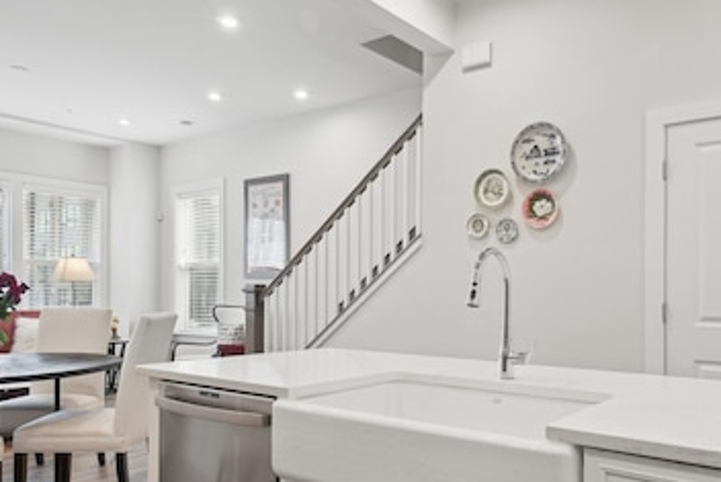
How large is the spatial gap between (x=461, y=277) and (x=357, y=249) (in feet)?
3.97

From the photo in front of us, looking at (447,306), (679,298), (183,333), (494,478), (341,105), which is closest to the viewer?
(494,478)

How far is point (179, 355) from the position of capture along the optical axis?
778 cm

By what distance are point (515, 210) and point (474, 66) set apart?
2.97 ft

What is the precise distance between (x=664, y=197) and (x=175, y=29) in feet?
11.5

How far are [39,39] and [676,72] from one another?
4.36m

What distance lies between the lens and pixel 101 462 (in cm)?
441

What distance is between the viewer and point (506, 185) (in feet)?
12.1

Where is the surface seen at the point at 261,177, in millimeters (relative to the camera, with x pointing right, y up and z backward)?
(-1059, 662, -7286)

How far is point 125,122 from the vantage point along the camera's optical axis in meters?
7.38

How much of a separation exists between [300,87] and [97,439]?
380cm

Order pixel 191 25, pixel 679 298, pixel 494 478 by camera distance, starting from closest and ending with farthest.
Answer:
1. pixel 494 478
2. pixel 679 298
3. pixel 191 25

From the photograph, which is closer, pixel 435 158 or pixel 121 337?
pixel 435 158

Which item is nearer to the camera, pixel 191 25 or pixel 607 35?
pixel 607 35

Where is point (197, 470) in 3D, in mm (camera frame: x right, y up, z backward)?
(-527, -750, -2077)

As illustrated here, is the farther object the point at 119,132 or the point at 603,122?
the point at 119,132

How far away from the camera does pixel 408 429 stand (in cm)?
146

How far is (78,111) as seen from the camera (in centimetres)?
701

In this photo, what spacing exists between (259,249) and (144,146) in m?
2.33

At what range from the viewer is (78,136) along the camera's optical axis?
8.03 meters

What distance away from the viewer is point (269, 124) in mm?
7315

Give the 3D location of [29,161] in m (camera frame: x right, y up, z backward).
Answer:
(-3.73, 0.86, -7.86)

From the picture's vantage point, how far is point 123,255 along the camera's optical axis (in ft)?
27.2
